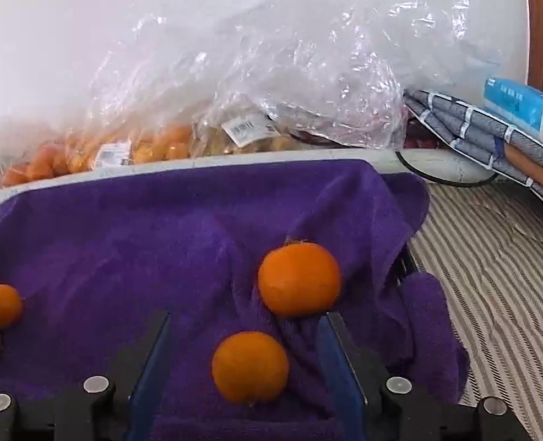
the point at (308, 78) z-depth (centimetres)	32.4
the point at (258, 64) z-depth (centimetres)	34.6
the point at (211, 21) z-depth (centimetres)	35.4
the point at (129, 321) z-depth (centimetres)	18.5
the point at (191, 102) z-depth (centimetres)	37.5
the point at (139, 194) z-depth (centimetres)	27.6
